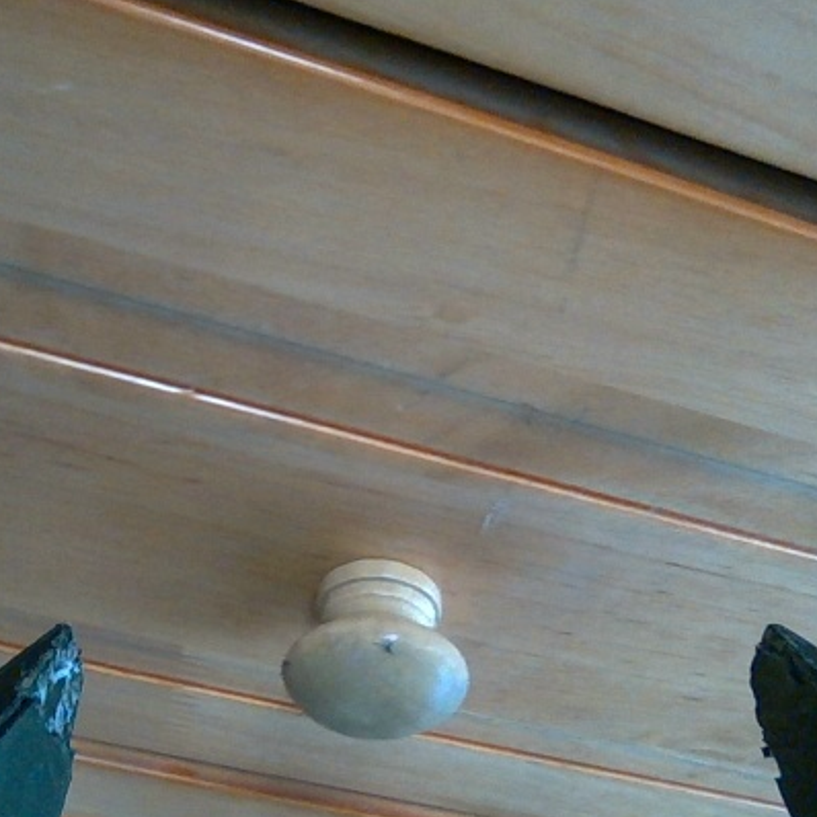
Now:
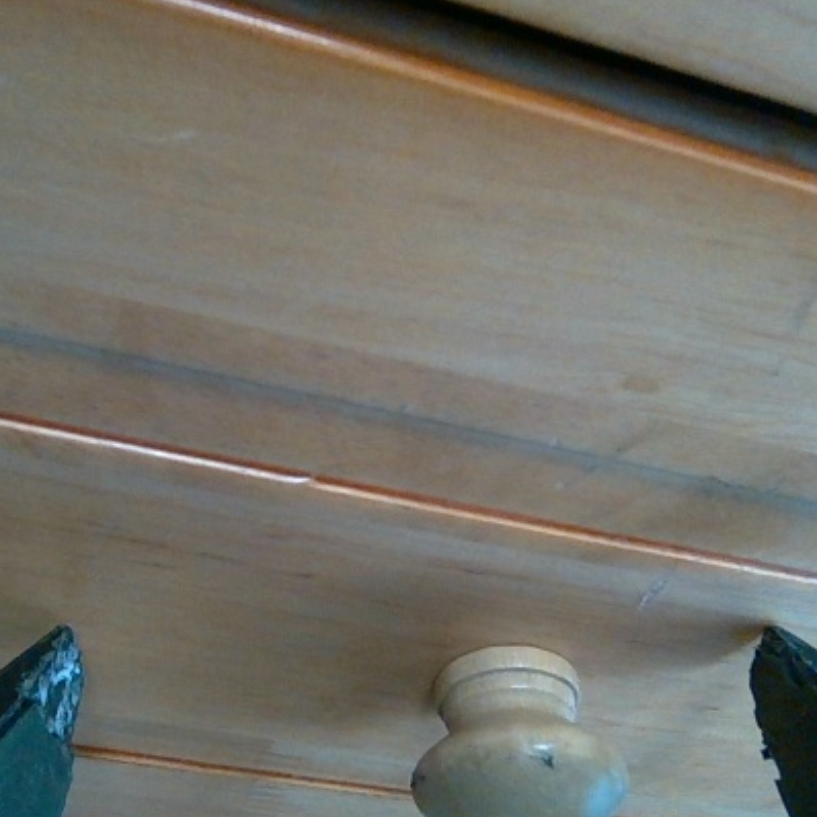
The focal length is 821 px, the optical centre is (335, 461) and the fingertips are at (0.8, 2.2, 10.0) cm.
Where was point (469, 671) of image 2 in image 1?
[341, 580]
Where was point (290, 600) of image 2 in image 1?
[184, 504]
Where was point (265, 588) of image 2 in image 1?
[162, 492]
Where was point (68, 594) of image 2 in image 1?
out of view
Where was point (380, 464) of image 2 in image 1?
[248, 380]
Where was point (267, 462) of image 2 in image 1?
[154, 374]
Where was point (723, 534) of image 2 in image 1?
[548, 461]
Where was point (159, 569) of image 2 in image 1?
[70, 469]
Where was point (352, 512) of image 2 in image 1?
[227, 422]
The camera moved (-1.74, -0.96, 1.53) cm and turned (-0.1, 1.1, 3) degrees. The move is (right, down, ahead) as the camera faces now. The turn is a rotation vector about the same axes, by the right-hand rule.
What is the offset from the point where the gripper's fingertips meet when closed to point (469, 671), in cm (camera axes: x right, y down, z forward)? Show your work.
Match in image 1: (341, 580)
Lens distortion: small
With the camera's turn undone = (341, 580) rotated by (0.1, -1.1, -3) degrees = (331, 578)
Shift in x = 331 - 469 = -138 px
Pixels from centre = 331 - 335 = -4 px
Depth = (focal length * move right - pixels from centre * move ahead) / shift = (821 * (-1.74) - (-4) * 1.53) / (-138) = (-1428.54 - (-6.12)) / (-138) = -1422.42 / (-138) = 10.3 cm
Right of the camera = (x - centre x) * depth / focal length = (469 - 335) * 10.3 / 821 = 1.7 cm
Down from the camera = (y - centre y) * depth / focal length = (671 - 461) * 10.3 / 821 = 2.6 cm
From the fingertips = (right, down, depth) - fingertips = (1.7, 2.6, 10.3) - (0.8, 2.2, 10.0) = (0.9, 0.4, 0.3) cm
Would the fingertips close on that exact spot? yes
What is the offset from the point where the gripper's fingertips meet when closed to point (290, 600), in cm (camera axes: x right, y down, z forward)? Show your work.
Match in image 1: (184, 504)
Lens distortion: small
With the camera's turn undone = (184, 504) rotated by (0.1, -1.1, -3) degrees = (170, 511)
Shift in x = 170 - 290 = -120 px
Pixels from centre = 170 - 335 = -165 px
Depth = (focal length * move right - pixels from centre * move ahead) / shift = (821 * (-1.74) - (-165) * 1.53) / (-120) = (-1428.54 - (-252.45)) / (-120) = -1176.09 / (-120) = 9.8 cm
Right of the camera = (x - centre x) * depth / focal length = (290 - 335) * 9.8 / 821 = -0.5 cm
Down from the camera = (y - centre y) * depth / focal length = (600 - 461) * 9.8 / 821 = 1.7 cm
From the fingertips = (right, down, depth) - fingertips = (-0.5, 1.7, 9.8) - (0.8, 2.2, 10.0) = (-1.3, -0.5, -0.2) cm
Would the fingertips close on that exact spot? yes
